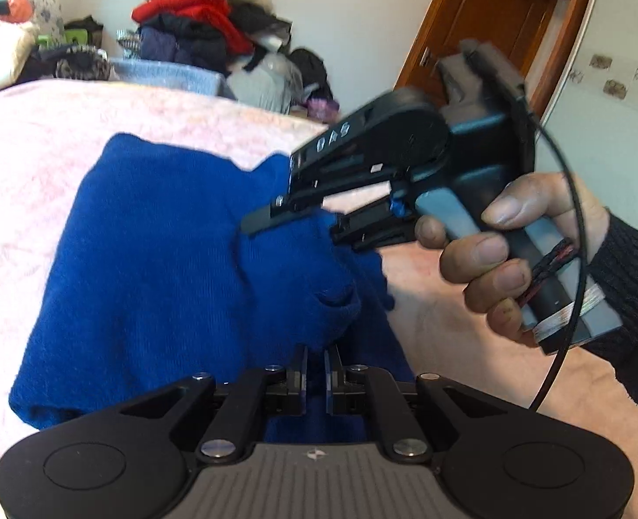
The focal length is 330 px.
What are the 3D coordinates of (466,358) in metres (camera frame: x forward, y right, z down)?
(0.236, 0.118, 0.078)

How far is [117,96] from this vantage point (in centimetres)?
43.5

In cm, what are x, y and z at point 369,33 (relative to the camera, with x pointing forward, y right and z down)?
(181.4, 34.1, -151.4)

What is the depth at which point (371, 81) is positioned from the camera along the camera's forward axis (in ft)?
6.668

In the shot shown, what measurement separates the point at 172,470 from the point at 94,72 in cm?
80.1

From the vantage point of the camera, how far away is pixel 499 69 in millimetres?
117

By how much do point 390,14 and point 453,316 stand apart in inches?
89.01

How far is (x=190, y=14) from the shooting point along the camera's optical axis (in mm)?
1156

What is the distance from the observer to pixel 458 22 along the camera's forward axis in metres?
1.698

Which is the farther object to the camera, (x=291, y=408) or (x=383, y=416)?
(x=291, y=408)

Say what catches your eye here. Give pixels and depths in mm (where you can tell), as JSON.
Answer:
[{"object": "light blue bin", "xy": [174, 76], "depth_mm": 712}, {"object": "wooden door", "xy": [493, 30], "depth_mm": 1704}, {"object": "dark ribbed sleeve", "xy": [634, 297]}]

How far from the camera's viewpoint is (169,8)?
1.163 m

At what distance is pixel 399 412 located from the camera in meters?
0.073

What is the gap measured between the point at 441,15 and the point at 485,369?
7.811ft

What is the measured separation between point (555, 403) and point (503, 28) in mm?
2595

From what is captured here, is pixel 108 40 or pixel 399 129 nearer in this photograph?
pixel 399 129

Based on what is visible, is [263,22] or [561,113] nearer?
[561,113]

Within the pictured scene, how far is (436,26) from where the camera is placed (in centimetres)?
173.3
